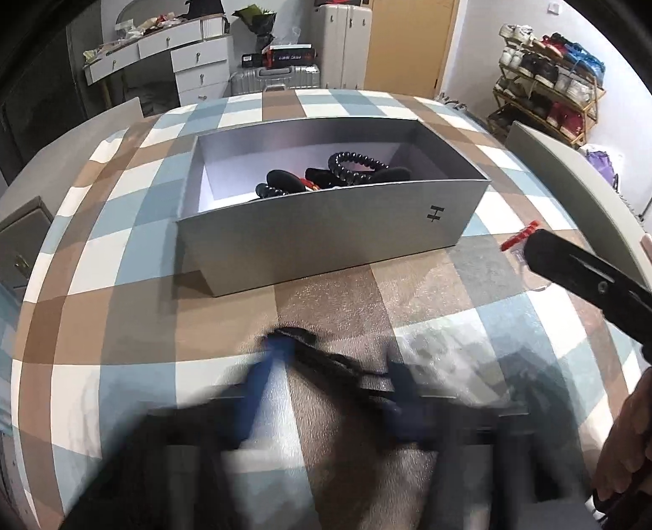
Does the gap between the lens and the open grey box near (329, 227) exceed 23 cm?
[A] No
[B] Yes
A
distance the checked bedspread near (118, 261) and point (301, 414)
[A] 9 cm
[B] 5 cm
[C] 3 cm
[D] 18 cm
D
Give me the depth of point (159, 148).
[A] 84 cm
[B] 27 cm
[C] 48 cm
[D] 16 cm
B
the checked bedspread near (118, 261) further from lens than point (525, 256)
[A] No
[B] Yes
B
